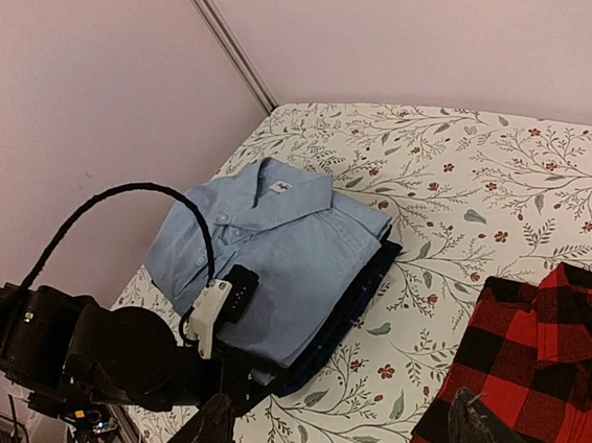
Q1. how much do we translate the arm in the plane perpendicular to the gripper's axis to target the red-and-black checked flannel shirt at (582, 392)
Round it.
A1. 0.20 m to the right / 0.13 m down

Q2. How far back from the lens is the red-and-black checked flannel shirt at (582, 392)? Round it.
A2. 0.22 m

